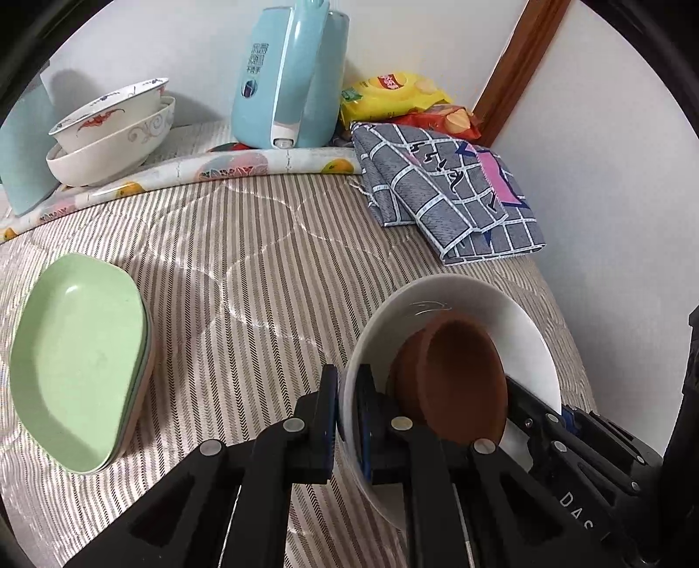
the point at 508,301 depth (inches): 5.0
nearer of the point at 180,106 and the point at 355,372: point at 355,372
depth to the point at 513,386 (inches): 4.8
